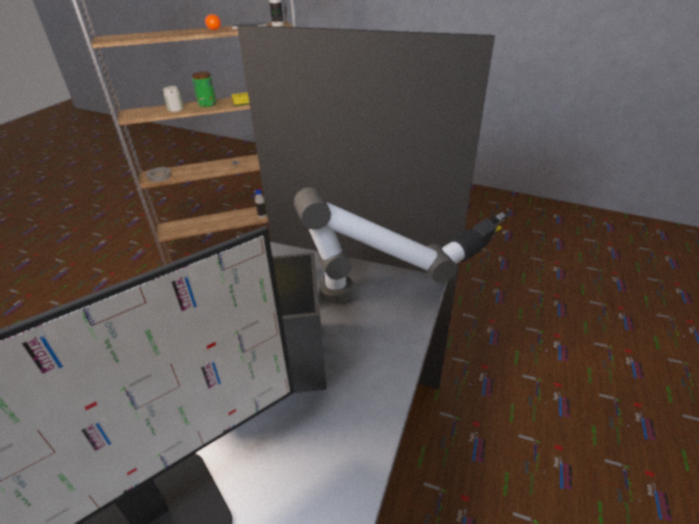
Give me the depth of the spot at (407, 37).
[A] 24cm
[B] 40cm
[C] 112cm
[D] 67cm

C

The spot at (138, 469) vs the spot at (280, 392), which is nearer the lens?
[A] the spot at (280, 392)
[B] the spot at (138, 469)

B

Depth to the spot at (342, 266), please.
[A] 222cm
[B] 55cm
[C] 111cm
[D] 444cm

C

How far is the spot at (293, 350) from me, looking through this camera?
[A] 87cm
[B] 19cm
[C] 41cm

A

Out of the spot at (304, 193) and the spot at (27, 499), which is closer in?
[A] the spot at (27, 499)
[B] the spot at (304, 193)

A

